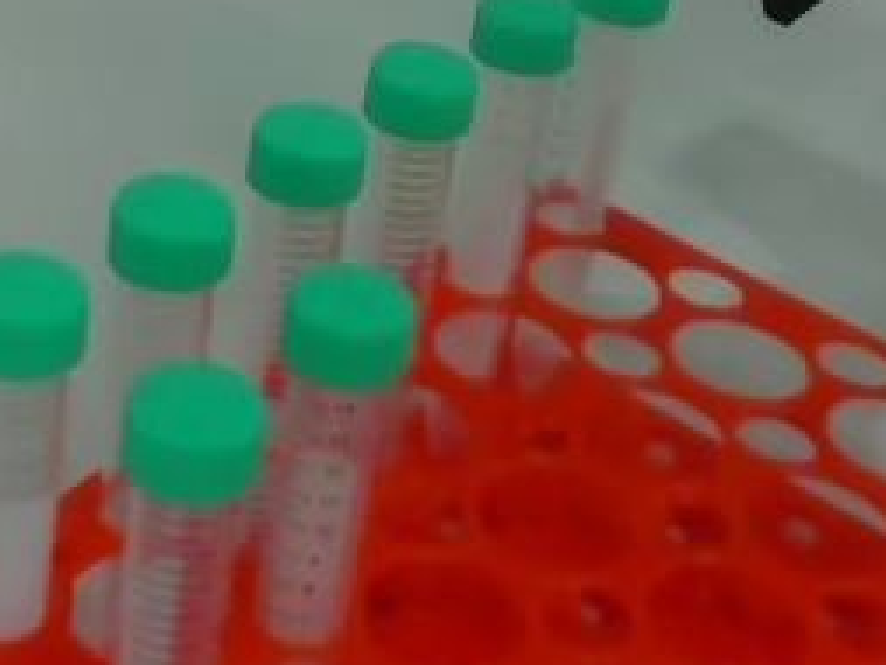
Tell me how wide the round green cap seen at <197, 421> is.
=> roughly 2 centimeters
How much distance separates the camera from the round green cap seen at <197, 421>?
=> roughly 29 centimeters
